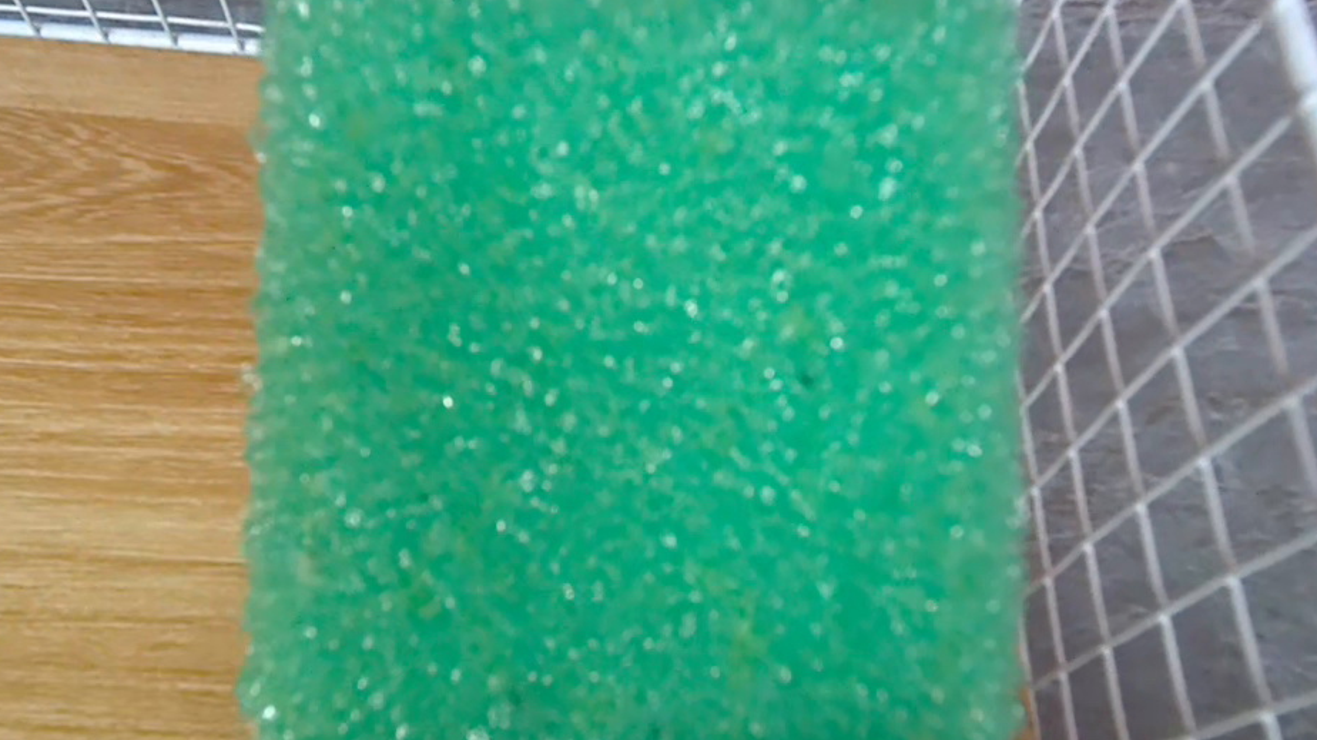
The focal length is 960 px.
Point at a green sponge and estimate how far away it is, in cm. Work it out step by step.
Pixel: (634, 677)
Opposite edges: (250, 600), (1014, 616)
Size in pixels = sqrt((1014 - 250)**2 + (616 - 600)**2) = 764 px
Actual size ~ 6.2 cm
Depth = focal length * actual size / size in pixels = 960 * 6.2 / 764 = 7.8 cm
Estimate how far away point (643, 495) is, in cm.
7.7
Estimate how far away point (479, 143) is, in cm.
7.9
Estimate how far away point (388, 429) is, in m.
0.077
